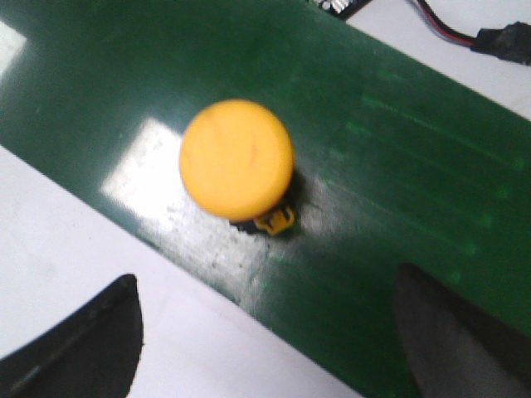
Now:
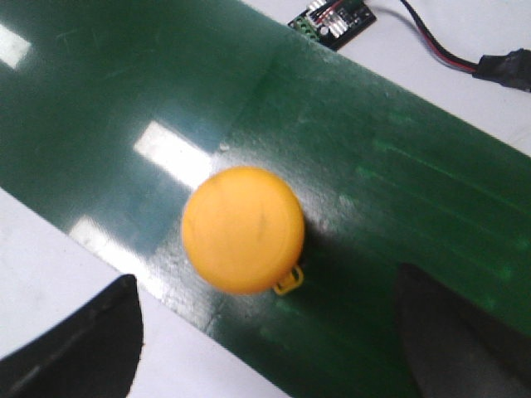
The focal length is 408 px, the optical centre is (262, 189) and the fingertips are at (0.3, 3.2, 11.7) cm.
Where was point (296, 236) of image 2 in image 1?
[285, 169]
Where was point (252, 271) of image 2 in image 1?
[244, 197]
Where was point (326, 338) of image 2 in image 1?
[317, 285]
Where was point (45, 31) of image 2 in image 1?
out of view
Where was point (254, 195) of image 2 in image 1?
[246, 126]
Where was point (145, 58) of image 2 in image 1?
[141, 20]
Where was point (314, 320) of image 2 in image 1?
[304, 268]
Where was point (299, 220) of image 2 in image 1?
[288, 155]
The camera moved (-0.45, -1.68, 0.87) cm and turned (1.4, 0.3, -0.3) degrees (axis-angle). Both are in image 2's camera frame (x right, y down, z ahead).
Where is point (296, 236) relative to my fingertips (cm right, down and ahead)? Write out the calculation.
Match in image 1: (285, 169)
Lens distortion: small
Corrected for the turn = (285, 169) rotated by (-1.4, -0.3, 0.3) degrees = (283, 179)
Shift in y = 179 - 236 = -57 px
Pixels from centre = 179 - 189 = -10 px
Depth = (focal length * move down - pixels from centre * move ahead) / shift = (408 * (-1.68) - (-10) * 0.87) / (-57) = (-685.44 - (-8.7)) / (-57) = -676.74 / (-57) = 11.9 cm
Right of the camera = (x - centre x) * depth / focal length = (296 - 262) * 11.9 / 408 = 1.0 cm
Down from the camera = (y - centre y) * depth / focal length = (236 - 189) * 11.9 / 408 = 1.4 cm
From the fingertips = (right, down, depth) - fingertips = (1.0, 1.4, 11.9) - (0.3, 3.2, 11.7) = (0.7, -1.8, 0.2) cm
Between the fingers? maybe
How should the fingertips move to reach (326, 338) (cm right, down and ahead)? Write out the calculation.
Match in image 1: (317, 285)
Lens distortion: small
Corrected for the turn = (317, 285) rotated by (-1.4, -0.3, 0.3) degrees = (315, 296)
Shift in y = 296 - 338 = -42 px
Pixels from centre = 296 - 189 = 107 px
Depth = (focal length * move down - pixels from centre * move ahead) / shift = (408 * (-1.68) - 107 * 0.87) / (-42) = (-685.44 - 93.09) / (-42) = -778.53 / (-42) = 18.5 cm
Right of the camera = (x - centre x) * depth / focal length = (326 - 262) * 18.5 / 408 = 2.9 cm
Down from the camera = (y - centre y) * depth / focal length = (338 - 189) * 18.5 / 408 = 6.8 cm
From the fingertips = (right, down, depth) - fingertips = (2.9, 6.8, 18.5) - (0.3, 3.2, 11.7) = (2.6, 3.6, 6.8) cm
Between the fingers? no
